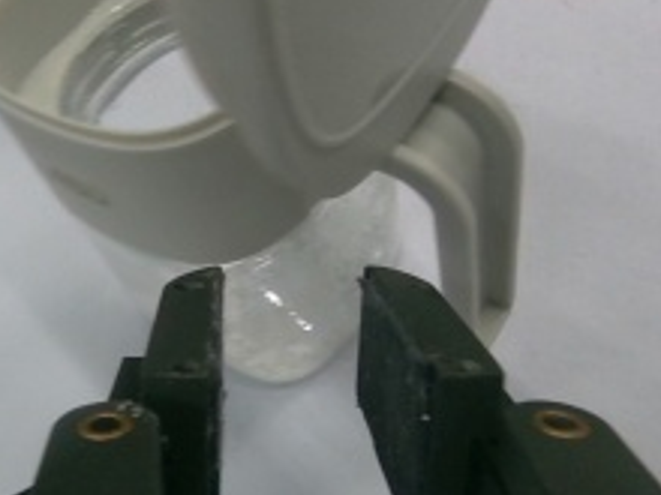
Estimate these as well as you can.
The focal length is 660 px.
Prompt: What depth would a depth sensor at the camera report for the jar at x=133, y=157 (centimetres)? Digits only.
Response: 11

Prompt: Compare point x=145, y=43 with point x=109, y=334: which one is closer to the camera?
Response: point x=145, y=43

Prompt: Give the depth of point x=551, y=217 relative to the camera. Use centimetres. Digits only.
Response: 21

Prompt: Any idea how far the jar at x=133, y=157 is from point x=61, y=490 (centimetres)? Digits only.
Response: 6

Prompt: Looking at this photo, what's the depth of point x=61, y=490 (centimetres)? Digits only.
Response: 6

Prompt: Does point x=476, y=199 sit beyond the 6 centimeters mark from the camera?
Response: Yes

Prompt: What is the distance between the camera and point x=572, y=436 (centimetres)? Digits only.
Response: 7

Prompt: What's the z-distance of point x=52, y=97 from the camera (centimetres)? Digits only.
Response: 14

